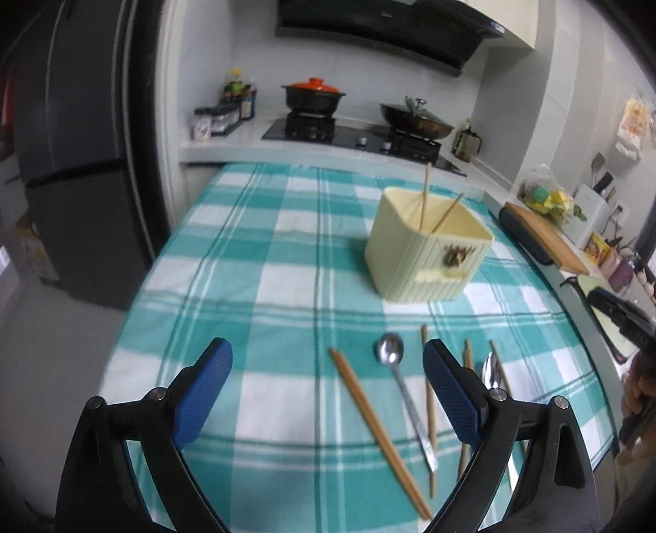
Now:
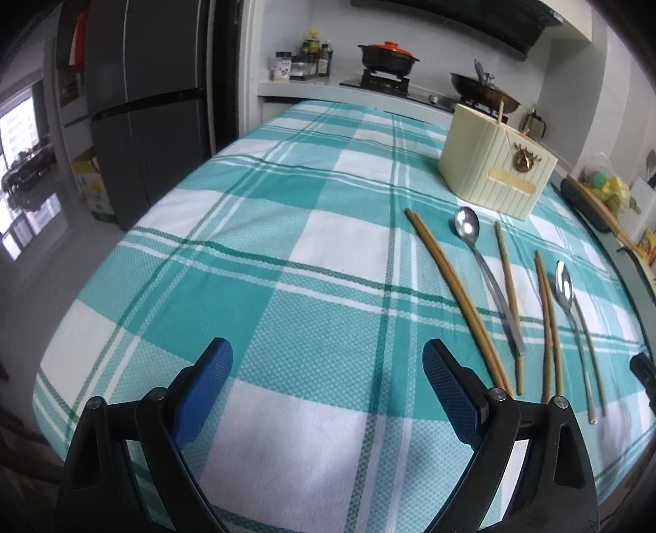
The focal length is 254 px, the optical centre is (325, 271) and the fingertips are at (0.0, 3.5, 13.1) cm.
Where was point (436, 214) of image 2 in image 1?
[360, 341]
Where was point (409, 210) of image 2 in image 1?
[333, 345]
